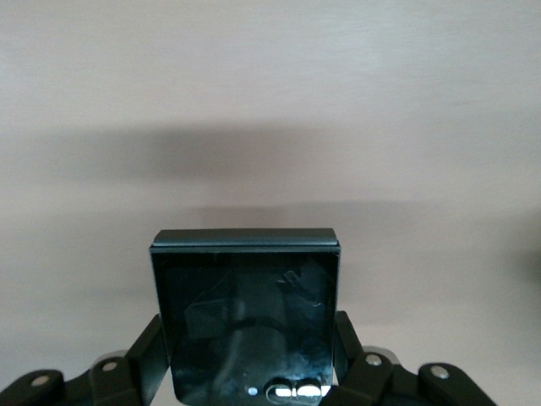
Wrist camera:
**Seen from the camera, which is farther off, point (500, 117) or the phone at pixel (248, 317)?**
Point (500, 117).

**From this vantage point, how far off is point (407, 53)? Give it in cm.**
About 16.4 cm.

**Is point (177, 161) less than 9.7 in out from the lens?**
Yes.

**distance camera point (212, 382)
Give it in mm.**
About 138 mm.

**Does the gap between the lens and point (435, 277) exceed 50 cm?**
No.

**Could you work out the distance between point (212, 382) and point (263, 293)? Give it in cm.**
About 4.8 cm.

